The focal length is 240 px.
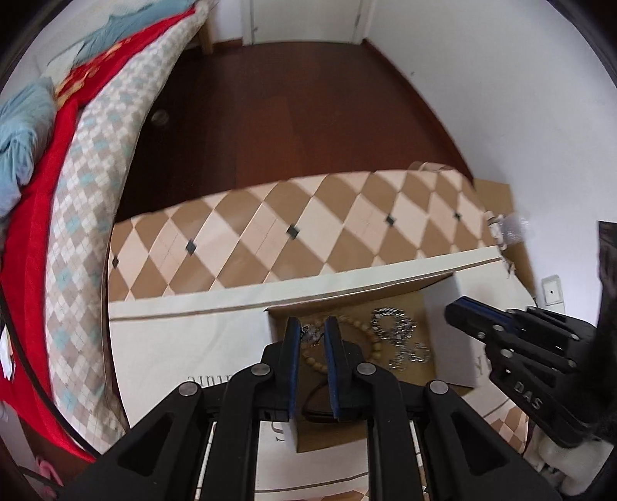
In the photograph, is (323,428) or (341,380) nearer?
(341,380)

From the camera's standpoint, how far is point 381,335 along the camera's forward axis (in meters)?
0.238

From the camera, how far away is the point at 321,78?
1.049m

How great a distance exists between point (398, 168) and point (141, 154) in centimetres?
115.9

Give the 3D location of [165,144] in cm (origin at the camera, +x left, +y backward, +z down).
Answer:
(65.5, -83.1, -53.1)

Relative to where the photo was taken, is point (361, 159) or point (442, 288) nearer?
point (442, 288)

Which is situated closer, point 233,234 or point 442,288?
point 442,288

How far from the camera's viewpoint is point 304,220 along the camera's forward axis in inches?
10.66

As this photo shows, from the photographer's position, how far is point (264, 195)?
275mm

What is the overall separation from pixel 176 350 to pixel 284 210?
0.204 meters

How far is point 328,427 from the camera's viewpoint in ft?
0.580

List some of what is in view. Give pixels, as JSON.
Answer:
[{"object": "thin silver necklace", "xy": [311, 334]}, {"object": "silver chain", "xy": [397, 335]}]

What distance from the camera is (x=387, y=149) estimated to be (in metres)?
0.912

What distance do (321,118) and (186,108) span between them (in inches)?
27.70

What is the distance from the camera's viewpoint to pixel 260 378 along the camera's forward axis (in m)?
0.071

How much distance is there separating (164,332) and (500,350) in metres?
0.299

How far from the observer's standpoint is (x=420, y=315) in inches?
9.78

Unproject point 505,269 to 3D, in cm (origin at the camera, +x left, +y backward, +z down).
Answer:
(-31.0, -28.2, 1.3)
